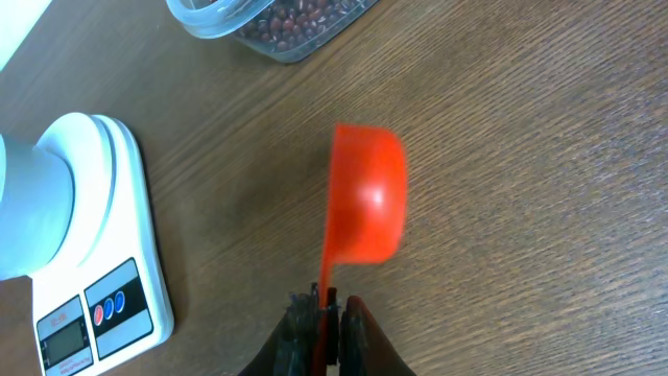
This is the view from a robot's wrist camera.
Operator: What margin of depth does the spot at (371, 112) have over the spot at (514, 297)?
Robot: By about 5.1 cm.
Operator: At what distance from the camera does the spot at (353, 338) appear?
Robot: It's 6.8 cm away.
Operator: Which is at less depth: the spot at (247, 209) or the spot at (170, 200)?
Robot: The spot at (247, 209), it seems.
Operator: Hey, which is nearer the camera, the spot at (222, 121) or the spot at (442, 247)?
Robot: The spot at (442, 247) is nearer the lens.
